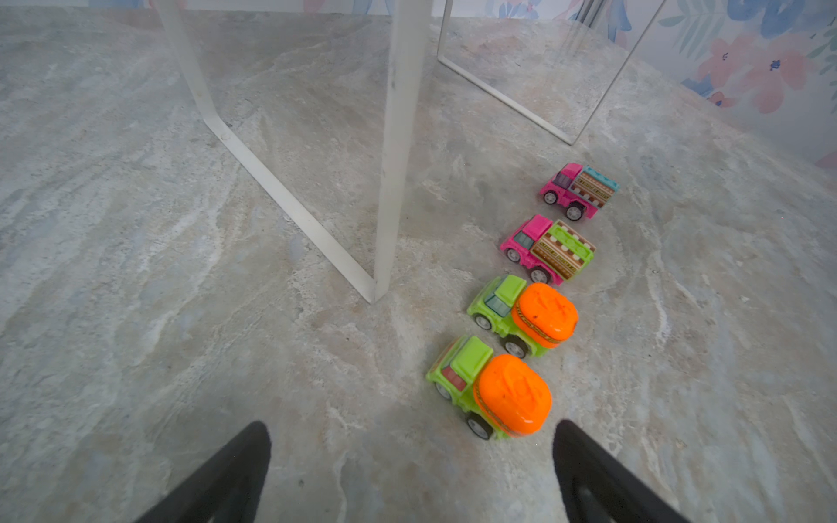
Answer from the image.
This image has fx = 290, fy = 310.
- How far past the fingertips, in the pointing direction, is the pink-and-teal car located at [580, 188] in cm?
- Still 17.3 cm.
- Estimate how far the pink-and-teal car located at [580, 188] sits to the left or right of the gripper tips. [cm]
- Something like 13.8 cm right.
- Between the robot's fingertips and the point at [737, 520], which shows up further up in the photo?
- The robot's fingertips are further up in the photo.
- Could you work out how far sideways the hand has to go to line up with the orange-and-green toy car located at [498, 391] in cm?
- That's 3.7 cm right.
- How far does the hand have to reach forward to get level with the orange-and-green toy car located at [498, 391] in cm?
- Around 2.6 cm to go.
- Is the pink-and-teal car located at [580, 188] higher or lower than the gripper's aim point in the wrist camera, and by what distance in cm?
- Offset is 3.6 cm up.
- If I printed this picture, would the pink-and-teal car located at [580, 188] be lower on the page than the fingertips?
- No.
